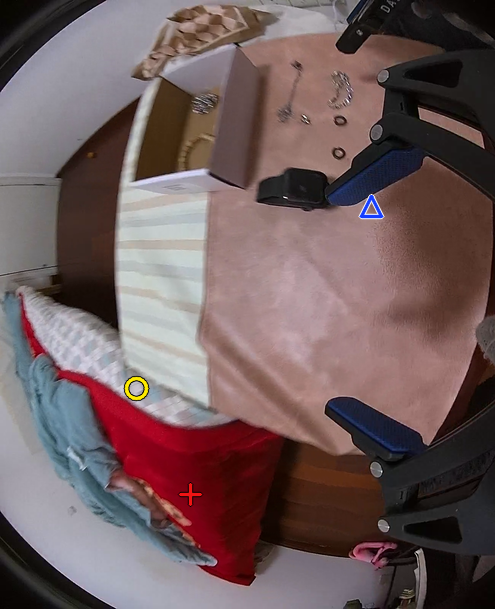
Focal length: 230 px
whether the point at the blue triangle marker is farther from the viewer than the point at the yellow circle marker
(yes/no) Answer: no
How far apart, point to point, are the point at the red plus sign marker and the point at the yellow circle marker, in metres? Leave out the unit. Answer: 0.248
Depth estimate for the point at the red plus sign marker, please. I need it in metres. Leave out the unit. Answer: 0.340
